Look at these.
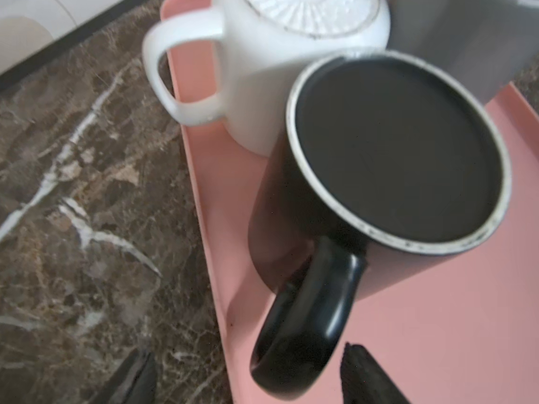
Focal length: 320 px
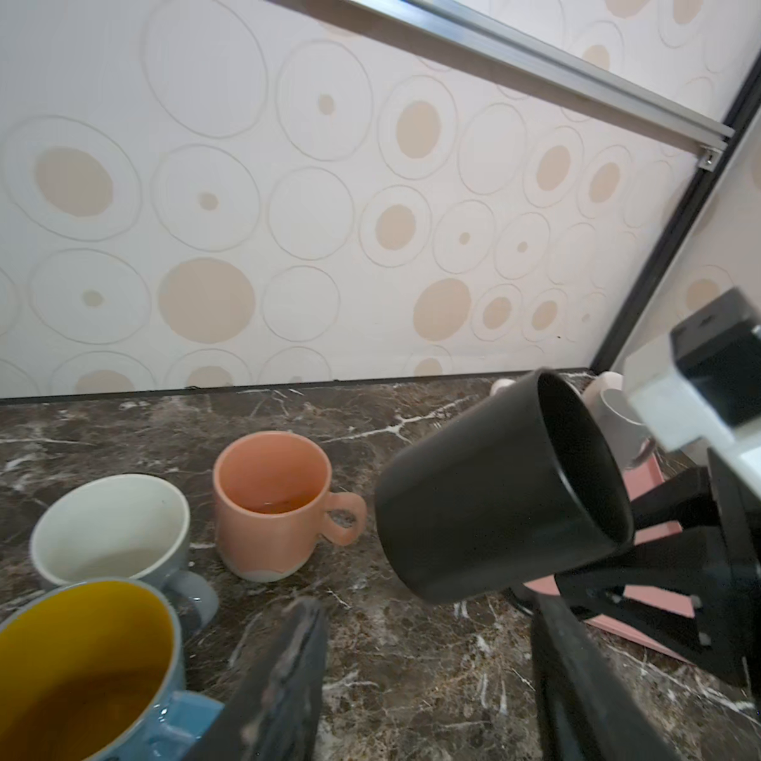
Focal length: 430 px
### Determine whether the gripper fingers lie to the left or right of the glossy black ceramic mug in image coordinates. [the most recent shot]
left

